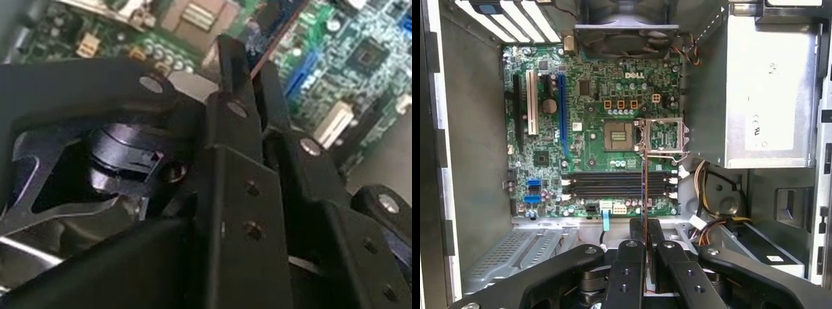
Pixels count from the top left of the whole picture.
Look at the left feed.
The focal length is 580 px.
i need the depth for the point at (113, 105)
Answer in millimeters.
102

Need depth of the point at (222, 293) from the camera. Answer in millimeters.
71

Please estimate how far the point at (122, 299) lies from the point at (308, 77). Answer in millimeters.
325

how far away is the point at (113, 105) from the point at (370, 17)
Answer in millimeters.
292

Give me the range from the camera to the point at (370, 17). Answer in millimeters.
356

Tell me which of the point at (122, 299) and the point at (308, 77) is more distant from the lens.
point at (308, 77)

